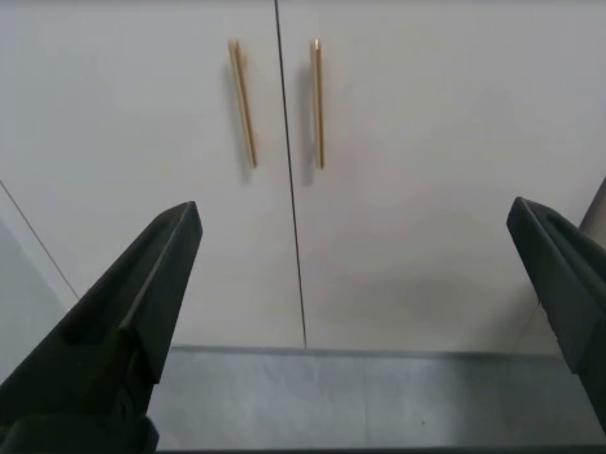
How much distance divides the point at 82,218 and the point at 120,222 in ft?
0.176

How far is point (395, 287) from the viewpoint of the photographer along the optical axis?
70.3 centimetres

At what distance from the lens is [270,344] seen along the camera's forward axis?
2.797 feet

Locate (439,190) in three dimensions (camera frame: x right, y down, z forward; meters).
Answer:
(0.179, -0.049, 0.553)

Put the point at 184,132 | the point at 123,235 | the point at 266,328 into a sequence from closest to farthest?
the point at 184,132
the point at 123,235
the point at 266,328

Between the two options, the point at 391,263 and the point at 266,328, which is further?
the point at 266,328

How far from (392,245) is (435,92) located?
247mm

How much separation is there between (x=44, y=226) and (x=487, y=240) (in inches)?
25.71

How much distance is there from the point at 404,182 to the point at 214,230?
0.916 feet

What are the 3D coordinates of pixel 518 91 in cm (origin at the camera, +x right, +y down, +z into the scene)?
(23.4, -14.8, 45.0)

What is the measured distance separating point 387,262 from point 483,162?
8.52 inches

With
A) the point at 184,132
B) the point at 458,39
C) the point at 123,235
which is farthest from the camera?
the point at 123,235

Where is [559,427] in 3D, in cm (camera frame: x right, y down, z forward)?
(52.6, 41.1, 83.1)

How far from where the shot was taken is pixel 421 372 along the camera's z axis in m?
0.940

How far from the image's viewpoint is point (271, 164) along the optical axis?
53.8 centimetres

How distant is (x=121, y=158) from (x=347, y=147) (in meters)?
0.283

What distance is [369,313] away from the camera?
2.492 ft

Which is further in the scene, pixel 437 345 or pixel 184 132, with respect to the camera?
pixel 437 345

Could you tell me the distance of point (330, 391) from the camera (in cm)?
92.6

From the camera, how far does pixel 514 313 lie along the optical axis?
0.738 metres

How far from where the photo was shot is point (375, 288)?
70.6 cm

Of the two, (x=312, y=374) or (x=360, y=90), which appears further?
(x=312, y=374)

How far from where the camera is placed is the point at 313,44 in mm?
424
